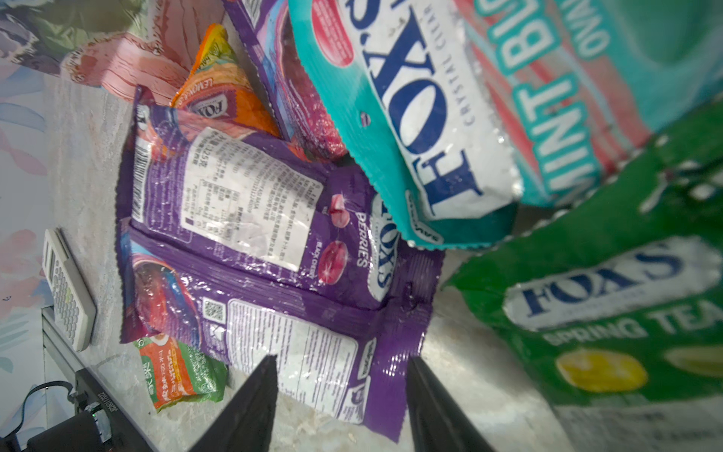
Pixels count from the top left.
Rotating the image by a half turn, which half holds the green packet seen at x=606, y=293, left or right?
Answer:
Left.
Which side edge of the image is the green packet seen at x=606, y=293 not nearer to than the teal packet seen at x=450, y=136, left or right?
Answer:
Left.
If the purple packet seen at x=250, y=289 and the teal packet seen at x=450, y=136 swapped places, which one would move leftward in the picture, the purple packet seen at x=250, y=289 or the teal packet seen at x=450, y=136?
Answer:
The teal packet.
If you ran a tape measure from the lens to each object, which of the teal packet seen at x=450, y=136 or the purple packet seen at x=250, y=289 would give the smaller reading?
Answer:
The teal packet.
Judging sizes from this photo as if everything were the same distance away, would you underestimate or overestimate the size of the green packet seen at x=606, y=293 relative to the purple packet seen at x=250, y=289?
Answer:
Overestimate.
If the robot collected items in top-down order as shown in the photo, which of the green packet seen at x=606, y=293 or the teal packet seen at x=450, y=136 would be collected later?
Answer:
The green packet.
